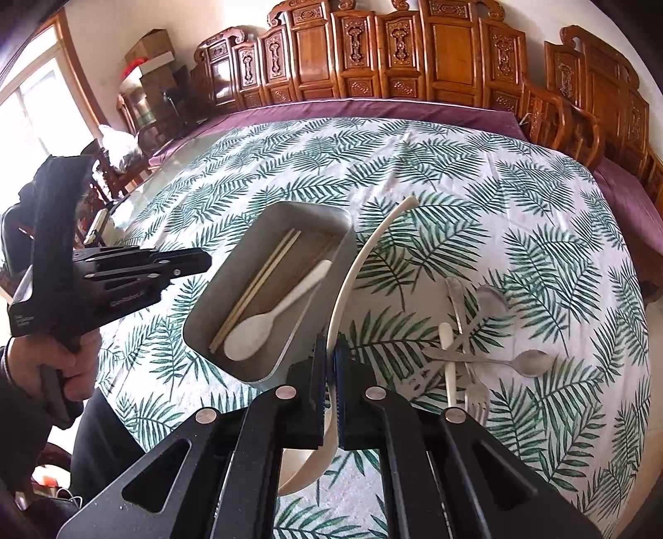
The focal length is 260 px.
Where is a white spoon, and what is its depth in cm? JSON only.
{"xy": [247, 336], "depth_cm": 26.7}
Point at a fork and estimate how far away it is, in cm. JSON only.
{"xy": [477, 394], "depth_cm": 19.0}
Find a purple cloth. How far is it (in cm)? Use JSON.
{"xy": [500, 122], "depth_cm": 69.6}
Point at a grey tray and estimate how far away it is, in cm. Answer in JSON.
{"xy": [291, 341], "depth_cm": 20.1}
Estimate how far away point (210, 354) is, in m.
0.261
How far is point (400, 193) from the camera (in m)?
0.361
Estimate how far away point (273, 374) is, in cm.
18.9
